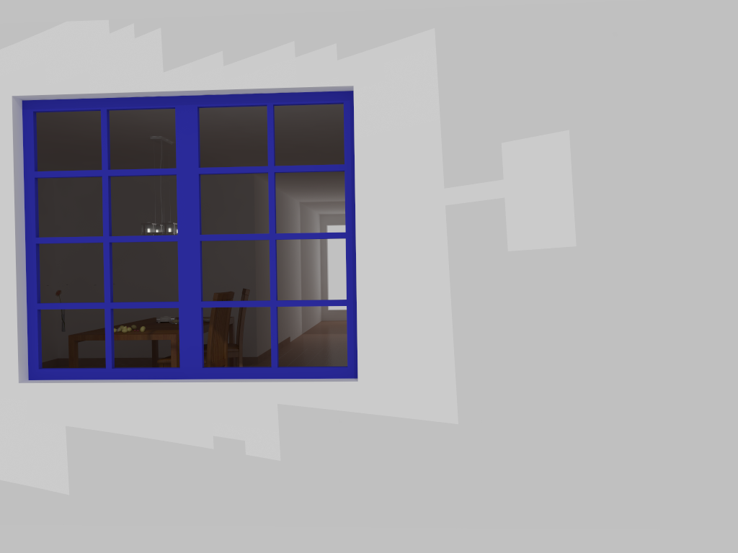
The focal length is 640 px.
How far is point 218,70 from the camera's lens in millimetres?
3114

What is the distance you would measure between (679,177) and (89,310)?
7.61 metres

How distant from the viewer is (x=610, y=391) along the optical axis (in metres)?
3.04

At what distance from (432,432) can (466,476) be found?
10.5 inches

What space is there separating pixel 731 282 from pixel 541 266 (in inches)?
34.7

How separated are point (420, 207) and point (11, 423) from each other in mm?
2300

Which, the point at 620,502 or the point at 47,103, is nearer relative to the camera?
the point at 620,502

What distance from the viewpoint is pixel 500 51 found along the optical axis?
3.04 m

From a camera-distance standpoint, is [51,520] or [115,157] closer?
[51,520]

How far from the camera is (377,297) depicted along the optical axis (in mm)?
3090

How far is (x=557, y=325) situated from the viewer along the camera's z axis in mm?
3048

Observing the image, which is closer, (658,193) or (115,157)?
(658,193)

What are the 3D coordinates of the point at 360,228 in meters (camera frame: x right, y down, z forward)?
(-0.04, -0.23, 3.09)

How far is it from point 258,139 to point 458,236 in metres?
3.56

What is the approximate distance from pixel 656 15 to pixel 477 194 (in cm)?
117

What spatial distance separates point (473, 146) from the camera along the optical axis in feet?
10.0

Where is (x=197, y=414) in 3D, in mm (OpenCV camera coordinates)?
(-847, 680, 3148)

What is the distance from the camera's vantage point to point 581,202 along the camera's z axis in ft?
9.94

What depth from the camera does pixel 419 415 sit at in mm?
3089

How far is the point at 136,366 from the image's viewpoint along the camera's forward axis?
8333 mm

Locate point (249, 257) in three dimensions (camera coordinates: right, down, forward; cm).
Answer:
(-157, -25, 838)

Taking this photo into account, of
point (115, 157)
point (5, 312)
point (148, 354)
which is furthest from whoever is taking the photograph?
point (148, 354)

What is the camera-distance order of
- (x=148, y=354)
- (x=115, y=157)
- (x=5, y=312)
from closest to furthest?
(x=5, y=312), (x=115, y=157), (x=148, y=354)
